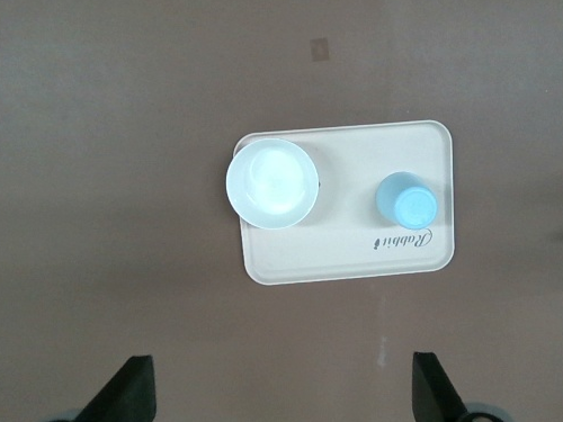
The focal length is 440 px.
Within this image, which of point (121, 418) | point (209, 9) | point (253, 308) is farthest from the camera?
point (253, 308)

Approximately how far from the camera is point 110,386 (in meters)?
0.132

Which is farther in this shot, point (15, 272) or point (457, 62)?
point (15, 272)

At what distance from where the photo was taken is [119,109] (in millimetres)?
608

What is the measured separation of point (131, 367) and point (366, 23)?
549mm

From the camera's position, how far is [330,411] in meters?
0.685

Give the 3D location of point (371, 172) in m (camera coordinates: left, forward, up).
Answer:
(-0.128, 0.612, 0.055)

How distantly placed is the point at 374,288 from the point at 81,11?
55.6 centimetres

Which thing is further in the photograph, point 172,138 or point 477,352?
point 477,352

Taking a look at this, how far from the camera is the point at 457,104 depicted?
589 millimetres

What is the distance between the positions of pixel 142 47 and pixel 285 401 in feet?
1.825

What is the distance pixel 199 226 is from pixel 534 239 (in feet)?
1.615

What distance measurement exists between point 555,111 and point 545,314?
1.005 ft

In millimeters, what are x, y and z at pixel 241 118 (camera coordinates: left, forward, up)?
(54, 604, 128)

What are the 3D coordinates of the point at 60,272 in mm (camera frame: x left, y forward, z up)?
(319, 656, -89)

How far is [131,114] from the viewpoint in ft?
1.997

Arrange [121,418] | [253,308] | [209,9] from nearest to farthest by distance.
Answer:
[121,418] < [209,9] < [253,308]

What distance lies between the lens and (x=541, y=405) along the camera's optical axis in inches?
26.44

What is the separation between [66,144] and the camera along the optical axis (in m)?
0.620

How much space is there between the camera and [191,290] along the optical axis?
65.4cm

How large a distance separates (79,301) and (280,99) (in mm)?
415

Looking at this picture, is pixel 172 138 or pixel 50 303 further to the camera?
pixel 50 303

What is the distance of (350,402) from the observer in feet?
2.233
